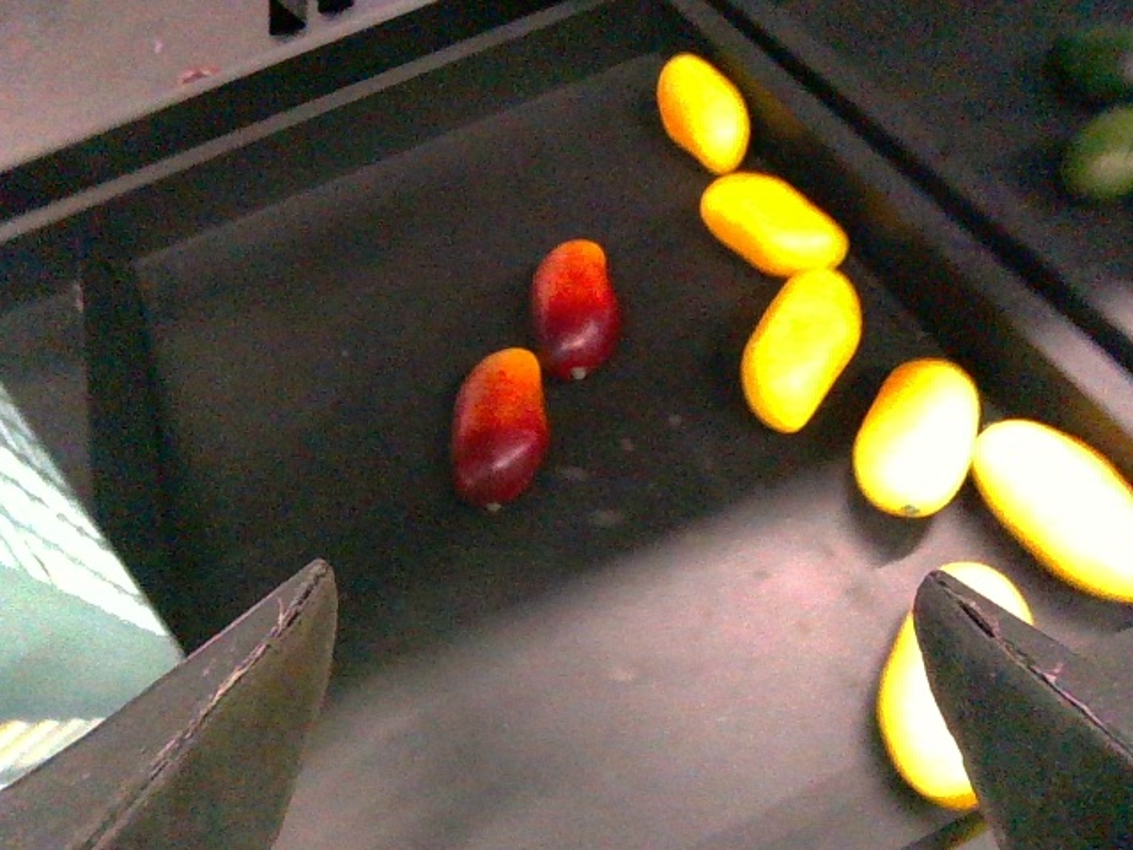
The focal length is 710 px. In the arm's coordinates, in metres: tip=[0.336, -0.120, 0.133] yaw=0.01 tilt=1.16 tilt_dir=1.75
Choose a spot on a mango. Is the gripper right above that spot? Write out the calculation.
Mango: pixel (500, 425)
Spot straight below the gripper: (805, 823)
Error right in the image ≈ -0.150 m
Error up in the image ≈ 0.231 m
Image right, in the arm's axes = (cos(yaw), sin(yaw)) = (cos(0.01), sin(0.01)) = (1.000, 0.010)
Image up, in the arm's axes = (-sin(yaw), cos(yaw)) = (-0.010, 1.000)
Move = error right · image right + error up · image up = -0.150 · (1.000, 0.010) + 0.231 · (-0.010, 1.000) = (-0.152, 0.230) m
Goal = tip + move = (0.336, -0.120) + (-0.152, 0.230) = (0.184, 0.110) m
Distance to move = √((-0.152)² + 0.230²) = 0.276 m
Lined up (within 0.02 m)? 0.276 ≥ 0.02, so no
